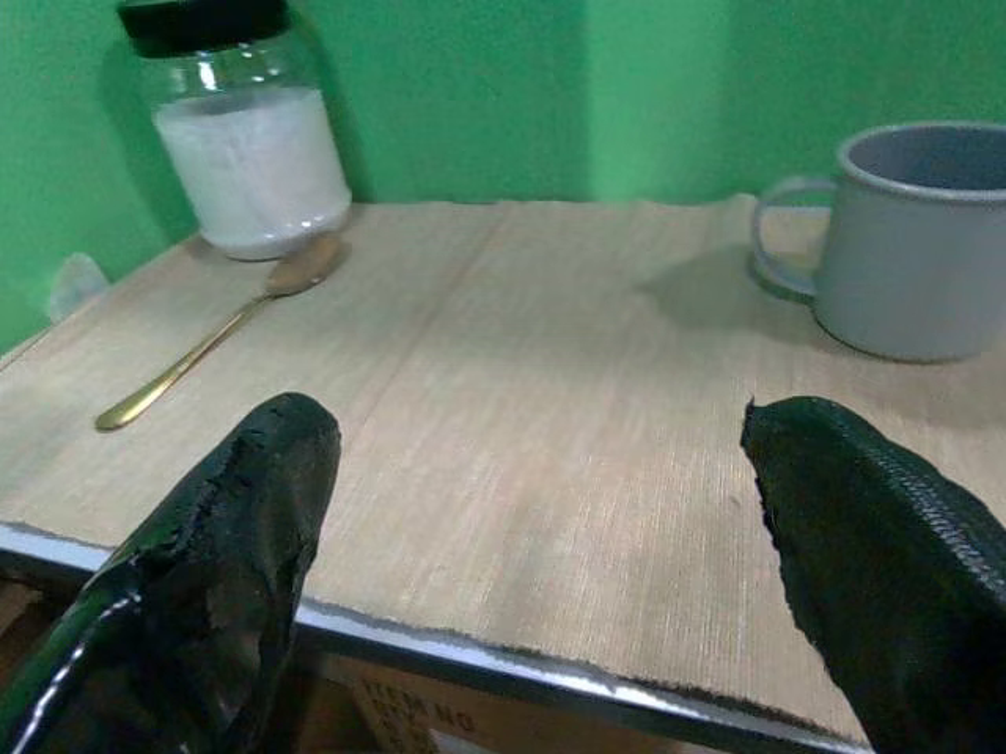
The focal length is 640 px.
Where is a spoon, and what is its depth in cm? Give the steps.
Location: (305, 266)
Opposite edges: (94, 423), (337, 244)
Size in pixels = sqrt((337 - 94)**2 + (423 - 244)**2) = 302 px
Real size ~ 18.0 cm
Distance = focal length * real size / size in pixels = 640 * 18.0 / 302 = 38.1 cm
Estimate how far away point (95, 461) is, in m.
0.307
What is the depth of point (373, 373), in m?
0.333
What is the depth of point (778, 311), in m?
0.325
